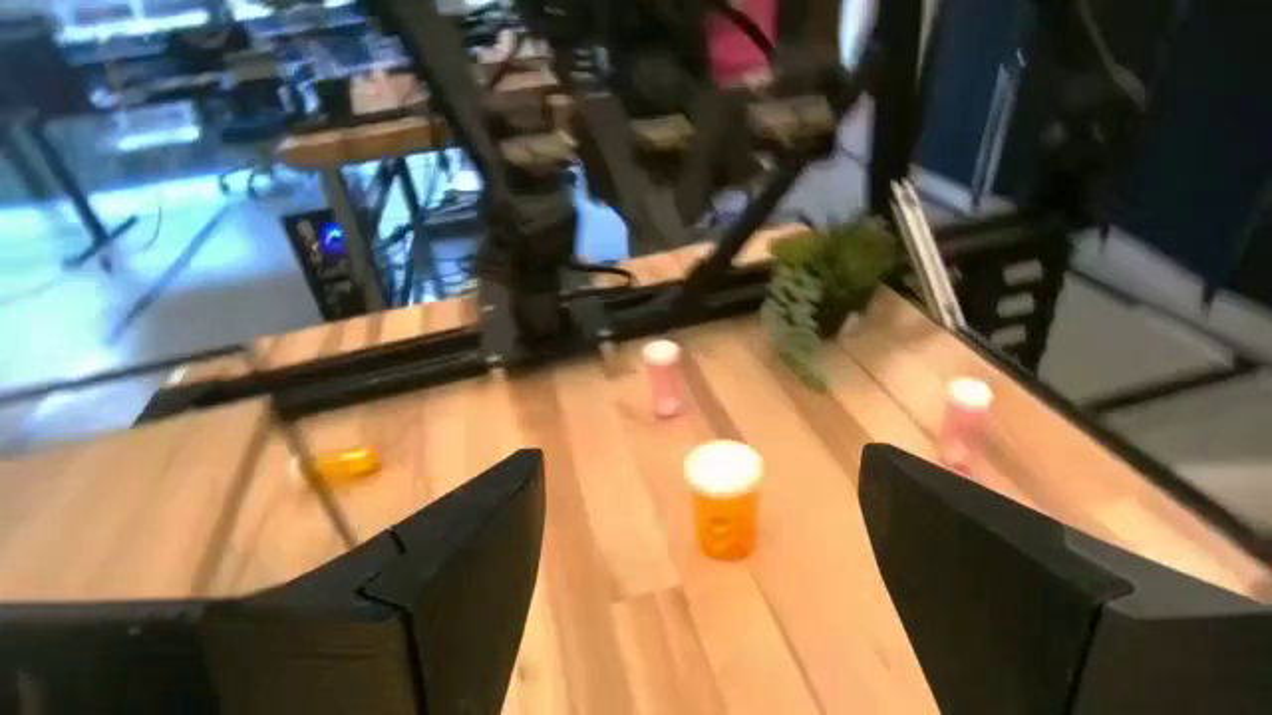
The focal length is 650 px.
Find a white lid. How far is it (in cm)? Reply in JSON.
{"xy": [722, 463], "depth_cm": 39.1}
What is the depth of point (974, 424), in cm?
43.7
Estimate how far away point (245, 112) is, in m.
3.543
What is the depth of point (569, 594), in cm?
40.3
